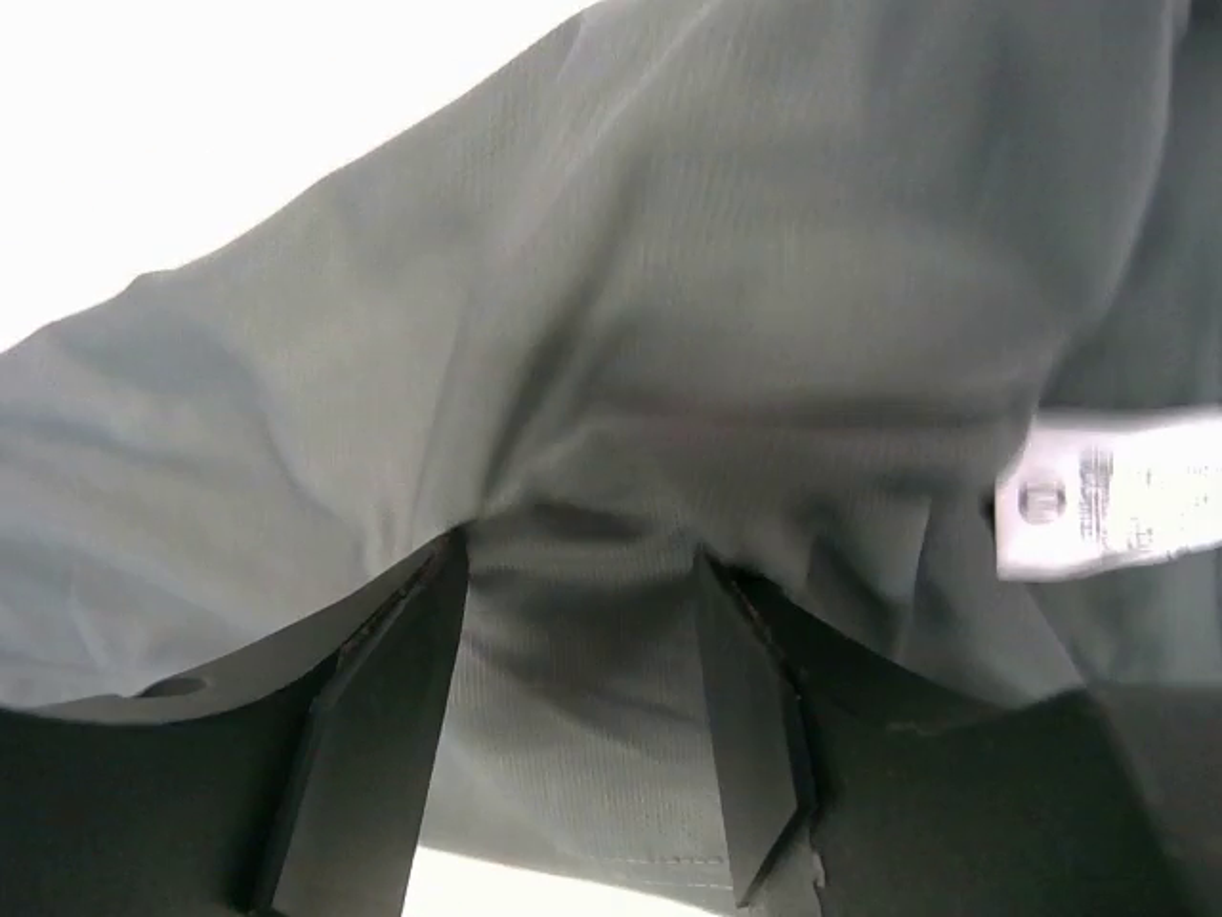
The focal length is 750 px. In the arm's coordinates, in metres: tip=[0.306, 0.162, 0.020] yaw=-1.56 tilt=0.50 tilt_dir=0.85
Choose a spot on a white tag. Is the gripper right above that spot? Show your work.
White tag: pixel (1100, 495)
Where the gripper would land: (601, 524)
Error right in the picture ~ 0.084 m
Error up in the picture ~ 0.029 m
Picture right, in the arm's axes = (cos(yaw), sin(yaw)) = (cos(-1.56), sin(-1.56)) = (0.011, -1.000)
Picture up, in the arm's axes = (-sin(yaw), cos(yaw)) = (1.000, 0.011)
Move = error right * picture right + error up * picture up = 0.084 * (0.011, -1.000) + 0.029 * (1.000, 0.011) = (0.030, -0.084) m
New position = tip + move = (0.306, 0.162) + (0.030, -0.084) = (0.336, 0.078) m
Length of the move = sqrt(0.030**2 + (-0.084)**2) = 0.089 m
Lined up (within 0.02 m)? 0.089 >= 0.02, so no
